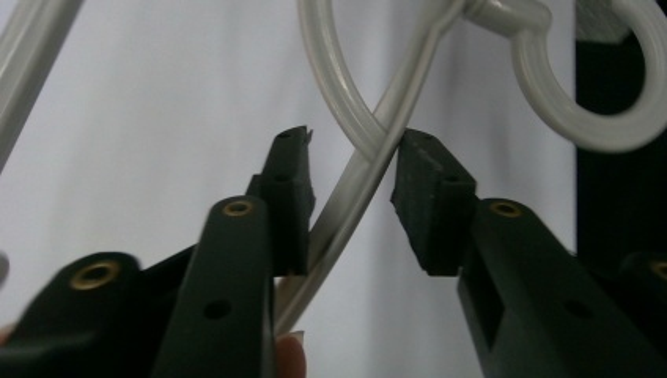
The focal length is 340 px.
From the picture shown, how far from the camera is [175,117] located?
0.222 metres

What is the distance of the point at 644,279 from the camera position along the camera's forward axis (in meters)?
0.062

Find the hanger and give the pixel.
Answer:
(335, 95)

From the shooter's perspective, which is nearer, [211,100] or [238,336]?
[238,336]

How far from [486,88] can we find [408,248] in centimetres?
11.2

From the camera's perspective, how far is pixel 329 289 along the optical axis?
7.95 inches

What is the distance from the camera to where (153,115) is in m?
0.222

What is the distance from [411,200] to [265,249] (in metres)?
0.048

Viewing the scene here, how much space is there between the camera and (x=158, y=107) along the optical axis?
223 millimetres

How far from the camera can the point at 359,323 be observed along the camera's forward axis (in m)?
0.198

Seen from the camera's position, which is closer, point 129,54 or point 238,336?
point 238,336

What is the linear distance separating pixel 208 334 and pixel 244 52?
0.214 meters

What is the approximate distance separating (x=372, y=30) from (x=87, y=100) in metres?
0.195

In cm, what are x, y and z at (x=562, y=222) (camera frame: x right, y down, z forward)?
(13.6, 2.0, 20.1)

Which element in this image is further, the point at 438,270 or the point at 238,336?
the point at 438,270

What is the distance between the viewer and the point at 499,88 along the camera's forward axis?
215 millimetres

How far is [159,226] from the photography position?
0.212m

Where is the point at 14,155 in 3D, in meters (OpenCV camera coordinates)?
(-0.209, -0.022, 0.222)
